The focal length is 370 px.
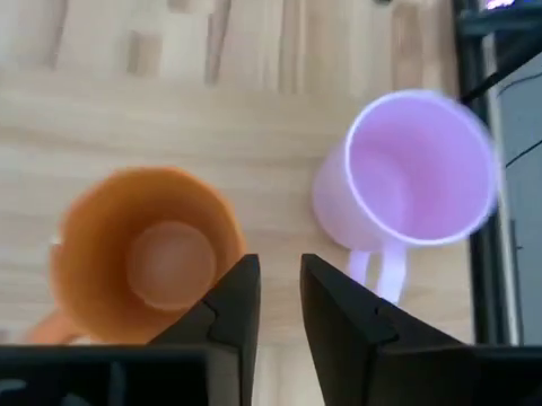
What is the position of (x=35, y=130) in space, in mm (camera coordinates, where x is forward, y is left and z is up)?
(275, 185, 57)

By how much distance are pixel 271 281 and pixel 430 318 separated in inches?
4.80

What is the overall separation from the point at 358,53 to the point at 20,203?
316 mm

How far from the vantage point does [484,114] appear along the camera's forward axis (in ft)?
1.154

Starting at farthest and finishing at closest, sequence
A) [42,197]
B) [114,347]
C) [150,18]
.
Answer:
[150,18] → [42,197] → [114,347]

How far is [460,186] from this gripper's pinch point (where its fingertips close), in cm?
16.2

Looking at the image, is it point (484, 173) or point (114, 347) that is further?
point (484, 173)

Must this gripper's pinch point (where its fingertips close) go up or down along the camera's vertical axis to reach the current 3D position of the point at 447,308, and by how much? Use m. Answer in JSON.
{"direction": "down", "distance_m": 0.061}

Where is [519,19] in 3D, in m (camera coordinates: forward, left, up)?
(0.384, -0.252, 0.186)

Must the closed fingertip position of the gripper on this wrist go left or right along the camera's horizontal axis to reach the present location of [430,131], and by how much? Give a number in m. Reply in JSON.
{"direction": "right", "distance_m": 0.094}

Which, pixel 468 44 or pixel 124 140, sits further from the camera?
pixel 468 44

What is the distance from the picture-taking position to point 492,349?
38mm

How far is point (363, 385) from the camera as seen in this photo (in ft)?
0.220

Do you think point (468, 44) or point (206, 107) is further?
point (468, 44)

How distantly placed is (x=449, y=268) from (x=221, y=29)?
0.925ft

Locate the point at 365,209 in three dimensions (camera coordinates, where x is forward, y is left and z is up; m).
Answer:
(0.197, -0.050, -0.003)

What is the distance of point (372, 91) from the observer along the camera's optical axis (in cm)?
34.0

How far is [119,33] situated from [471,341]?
15.32 inches

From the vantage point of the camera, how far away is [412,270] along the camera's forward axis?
28.6 centimetres

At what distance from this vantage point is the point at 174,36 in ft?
1.068

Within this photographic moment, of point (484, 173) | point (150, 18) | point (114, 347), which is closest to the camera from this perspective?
point (114, 347)

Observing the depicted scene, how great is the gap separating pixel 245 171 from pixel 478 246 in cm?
20.3

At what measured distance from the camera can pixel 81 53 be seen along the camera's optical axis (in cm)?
31.7

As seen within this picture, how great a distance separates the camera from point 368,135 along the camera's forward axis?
0.830 ft

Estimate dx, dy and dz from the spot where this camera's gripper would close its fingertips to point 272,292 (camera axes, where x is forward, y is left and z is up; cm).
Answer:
(16.3, 0.3, -4.8)

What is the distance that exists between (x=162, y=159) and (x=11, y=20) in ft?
0.673

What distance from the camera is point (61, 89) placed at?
0.935 feet
